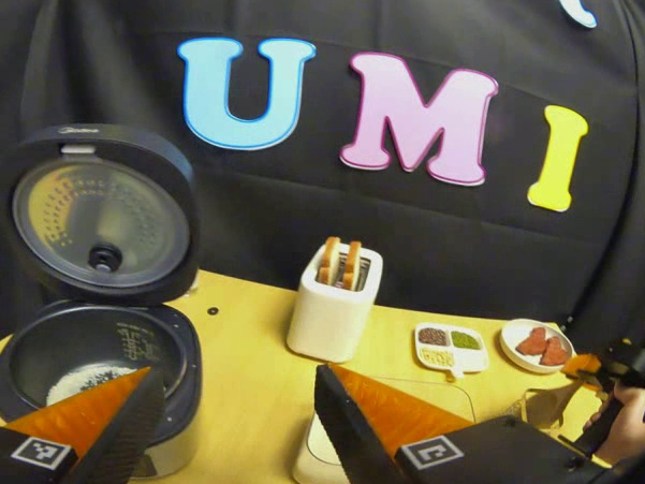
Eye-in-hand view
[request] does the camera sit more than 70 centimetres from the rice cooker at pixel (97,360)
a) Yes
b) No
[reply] b) No
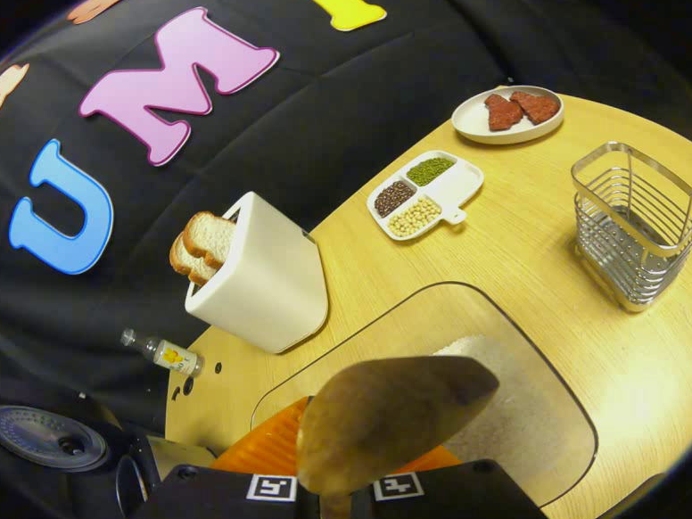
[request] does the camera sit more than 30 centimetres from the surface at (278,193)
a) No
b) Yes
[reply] b) Yes
